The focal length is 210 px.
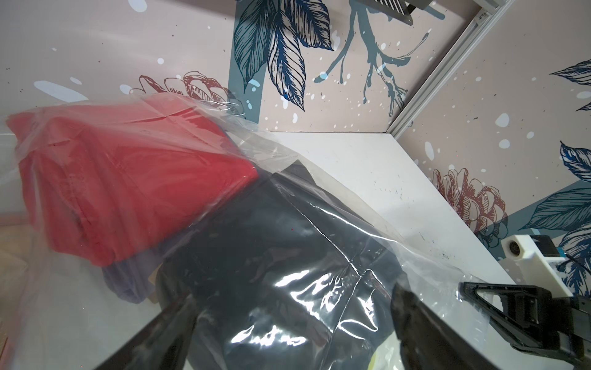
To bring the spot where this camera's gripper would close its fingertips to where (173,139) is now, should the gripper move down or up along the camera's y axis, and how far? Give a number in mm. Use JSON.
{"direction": "up", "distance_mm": 107}

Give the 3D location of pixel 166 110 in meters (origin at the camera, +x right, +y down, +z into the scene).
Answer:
(-0.208, -0.108, 0.337)

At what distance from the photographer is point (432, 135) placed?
0.737 m

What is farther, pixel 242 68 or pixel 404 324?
pixel 242 68

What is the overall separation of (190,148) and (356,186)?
1.344ft

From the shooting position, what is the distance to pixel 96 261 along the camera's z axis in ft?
0.705

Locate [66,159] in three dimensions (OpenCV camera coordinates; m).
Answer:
(-0.257, -0.022, 0.233)

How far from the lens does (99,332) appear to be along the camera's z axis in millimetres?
238

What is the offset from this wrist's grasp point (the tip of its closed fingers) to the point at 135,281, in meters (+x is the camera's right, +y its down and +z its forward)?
(-0.177, 0.054, 0.135)

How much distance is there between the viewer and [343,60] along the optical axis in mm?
558

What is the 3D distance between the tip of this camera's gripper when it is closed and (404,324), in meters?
0.047

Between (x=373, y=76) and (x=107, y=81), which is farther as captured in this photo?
(x=373, y=76)

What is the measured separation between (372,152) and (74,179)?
68.4 cm

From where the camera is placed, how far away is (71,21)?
309mm

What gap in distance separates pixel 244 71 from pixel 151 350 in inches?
19.57

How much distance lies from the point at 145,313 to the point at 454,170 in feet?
2.815

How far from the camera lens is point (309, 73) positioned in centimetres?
54.2

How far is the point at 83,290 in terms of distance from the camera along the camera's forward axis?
0.254 meters

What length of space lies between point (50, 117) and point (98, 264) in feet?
0.605

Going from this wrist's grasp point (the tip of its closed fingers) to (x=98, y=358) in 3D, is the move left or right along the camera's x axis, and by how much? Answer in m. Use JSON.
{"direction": "left", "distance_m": 0.214}

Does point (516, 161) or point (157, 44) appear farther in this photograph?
point (516, 161)

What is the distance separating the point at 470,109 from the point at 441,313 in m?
0.562

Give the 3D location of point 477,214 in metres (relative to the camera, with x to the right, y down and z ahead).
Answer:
(0.574, 0.097, 0.647)

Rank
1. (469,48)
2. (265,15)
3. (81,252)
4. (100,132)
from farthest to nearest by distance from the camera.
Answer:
1. (469,48)
2. (265,15)
3. (100,132)
4. (81,252)

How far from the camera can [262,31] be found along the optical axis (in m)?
0.428

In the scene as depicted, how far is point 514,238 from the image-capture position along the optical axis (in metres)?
0.306

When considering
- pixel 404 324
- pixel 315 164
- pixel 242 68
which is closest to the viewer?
pixel 404 324
